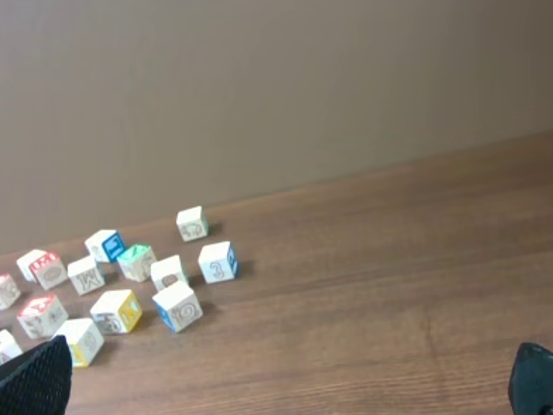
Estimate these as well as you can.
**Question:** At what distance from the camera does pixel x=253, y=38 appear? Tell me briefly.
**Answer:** Close to 549 millimetres.

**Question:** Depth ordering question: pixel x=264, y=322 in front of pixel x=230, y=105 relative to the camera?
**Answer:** yes

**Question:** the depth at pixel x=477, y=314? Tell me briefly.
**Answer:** 339 millimetres.

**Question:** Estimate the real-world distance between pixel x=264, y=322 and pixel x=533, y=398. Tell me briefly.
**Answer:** Straight line: 323 millimetres.

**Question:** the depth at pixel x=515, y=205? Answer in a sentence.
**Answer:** Its depth is about 449 millimetres.

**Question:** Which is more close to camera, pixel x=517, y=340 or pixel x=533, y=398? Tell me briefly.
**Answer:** Going with pixel x=533, y=398.

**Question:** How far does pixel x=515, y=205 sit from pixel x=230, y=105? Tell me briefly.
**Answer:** roughly 353 millimetres

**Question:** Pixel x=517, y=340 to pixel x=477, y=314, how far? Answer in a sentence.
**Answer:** The distance is about 36 millimetres.

